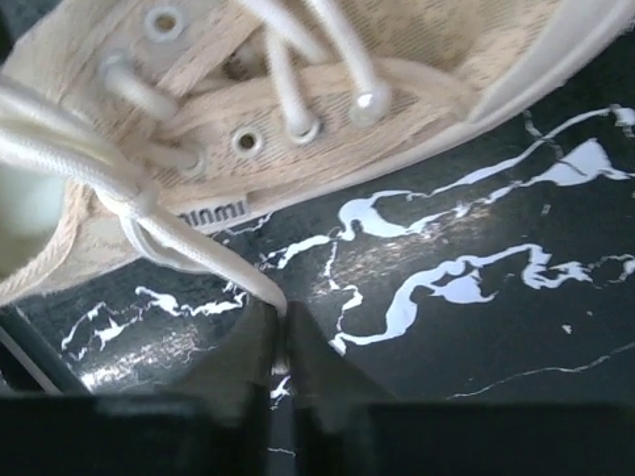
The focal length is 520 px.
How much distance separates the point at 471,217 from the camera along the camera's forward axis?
0.634 ft

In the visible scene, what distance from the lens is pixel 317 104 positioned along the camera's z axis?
0.414 feet

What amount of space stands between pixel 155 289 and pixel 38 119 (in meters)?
0.140

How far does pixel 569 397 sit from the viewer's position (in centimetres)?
22.5

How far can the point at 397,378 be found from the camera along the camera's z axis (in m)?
0.234

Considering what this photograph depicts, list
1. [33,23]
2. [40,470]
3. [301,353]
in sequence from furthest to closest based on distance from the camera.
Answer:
[33,23]
[301,353]
[40,470]

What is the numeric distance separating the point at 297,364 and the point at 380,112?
0.068 m

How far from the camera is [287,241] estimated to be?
0.209 meters

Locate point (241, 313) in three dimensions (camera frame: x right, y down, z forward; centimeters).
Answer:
(-3.4, 3.4, 23.0)

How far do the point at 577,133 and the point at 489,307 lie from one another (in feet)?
0.241

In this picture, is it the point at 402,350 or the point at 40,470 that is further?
the point at 402,350

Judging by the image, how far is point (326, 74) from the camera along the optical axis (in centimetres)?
12.0

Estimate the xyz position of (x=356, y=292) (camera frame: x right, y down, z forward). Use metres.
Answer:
(0.016, 0.023, 0.216)

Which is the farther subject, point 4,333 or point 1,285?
point 4,333

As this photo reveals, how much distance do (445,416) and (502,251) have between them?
0.175 metres

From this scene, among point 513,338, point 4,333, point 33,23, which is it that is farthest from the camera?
point 4,333

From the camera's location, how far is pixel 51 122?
101mm

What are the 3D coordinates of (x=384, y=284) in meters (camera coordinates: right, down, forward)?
(0.027, 0.019, 0.212)

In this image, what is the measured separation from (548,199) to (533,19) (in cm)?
8.5

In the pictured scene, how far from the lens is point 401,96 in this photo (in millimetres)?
128

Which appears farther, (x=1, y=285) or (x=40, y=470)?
(x=1, y=285)

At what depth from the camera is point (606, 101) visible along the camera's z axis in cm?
16.9

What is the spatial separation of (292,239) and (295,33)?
104 mm
